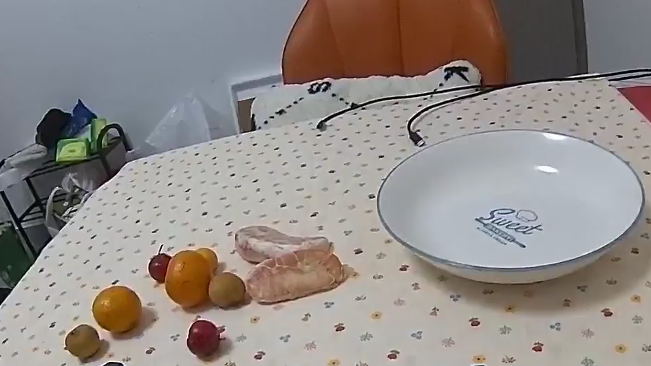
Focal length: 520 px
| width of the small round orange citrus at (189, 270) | 3.3 centimetres. |
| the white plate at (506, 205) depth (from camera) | 39.6 centimetres. |
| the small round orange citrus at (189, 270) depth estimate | 38.5 centimetres. |
